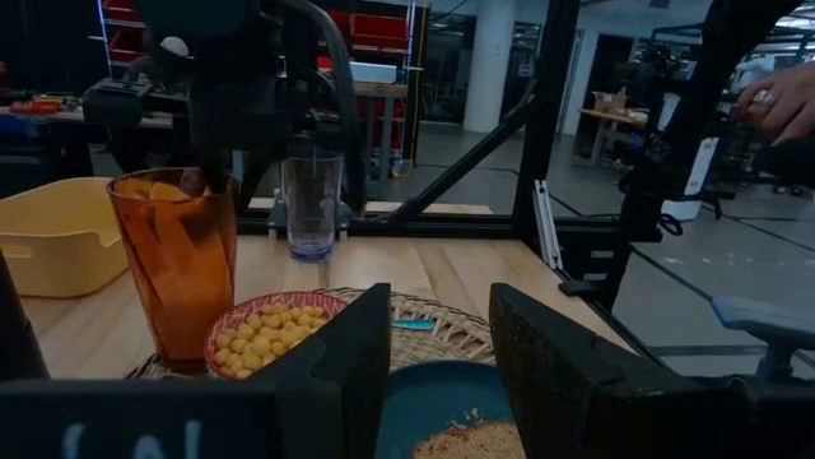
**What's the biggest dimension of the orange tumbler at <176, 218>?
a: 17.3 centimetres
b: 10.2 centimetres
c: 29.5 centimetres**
a

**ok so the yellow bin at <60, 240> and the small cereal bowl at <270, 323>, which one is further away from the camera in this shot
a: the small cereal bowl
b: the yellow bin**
b

